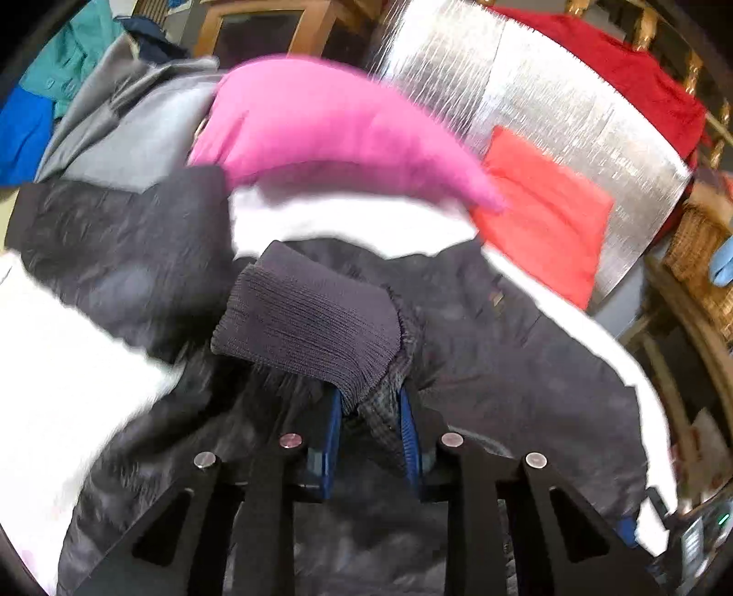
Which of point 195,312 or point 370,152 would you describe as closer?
point 195,312

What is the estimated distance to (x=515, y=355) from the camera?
0.817ft

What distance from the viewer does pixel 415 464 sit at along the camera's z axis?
0.072 meters

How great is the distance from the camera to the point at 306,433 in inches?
3.16

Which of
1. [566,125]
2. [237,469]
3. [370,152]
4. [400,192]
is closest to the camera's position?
[237,469]

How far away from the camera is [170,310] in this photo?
0.129 meters

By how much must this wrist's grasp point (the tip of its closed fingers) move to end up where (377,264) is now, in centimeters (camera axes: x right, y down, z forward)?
(1.1, -8.5, 14.9)

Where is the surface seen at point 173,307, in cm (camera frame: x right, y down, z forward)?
(-10.6, -0.4, 13.1)

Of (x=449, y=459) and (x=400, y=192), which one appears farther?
(x=400, y=192)

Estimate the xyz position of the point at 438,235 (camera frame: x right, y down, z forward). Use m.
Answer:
(0.102, -0.112, 0.383)

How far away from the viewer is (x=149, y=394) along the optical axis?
0.395 ft

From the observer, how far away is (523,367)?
24.2cm

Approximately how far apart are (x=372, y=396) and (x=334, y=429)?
0.027 m

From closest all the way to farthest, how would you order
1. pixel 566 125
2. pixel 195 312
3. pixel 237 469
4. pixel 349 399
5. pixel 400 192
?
pixel 237 469 → pixel 349 399 → pixel 195 312 → pixel 400 192 → pixel 566 125

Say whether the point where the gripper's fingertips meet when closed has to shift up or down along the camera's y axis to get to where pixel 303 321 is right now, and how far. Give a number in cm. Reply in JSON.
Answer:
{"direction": "up", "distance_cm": 3.2}

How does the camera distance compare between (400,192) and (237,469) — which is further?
(400,192)

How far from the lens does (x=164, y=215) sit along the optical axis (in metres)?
0.166

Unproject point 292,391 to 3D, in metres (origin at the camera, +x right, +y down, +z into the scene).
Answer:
(-0.042, 0.043, 0.151)

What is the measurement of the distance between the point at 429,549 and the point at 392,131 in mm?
383

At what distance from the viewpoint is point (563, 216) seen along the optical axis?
573 millimetres

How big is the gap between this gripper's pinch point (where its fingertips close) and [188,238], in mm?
148

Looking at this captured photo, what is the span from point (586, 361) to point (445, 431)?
1.125 ft

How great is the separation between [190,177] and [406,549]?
307mm

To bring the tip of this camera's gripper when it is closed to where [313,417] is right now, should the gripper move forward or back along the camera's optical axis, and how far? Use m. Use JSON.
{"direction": "back", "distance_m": 0.042}

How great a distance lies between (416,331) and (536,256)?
587 mm

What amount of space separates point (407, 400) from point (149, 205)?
0.254 metres

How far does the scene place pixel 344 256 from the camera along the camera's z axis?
27.2 cm
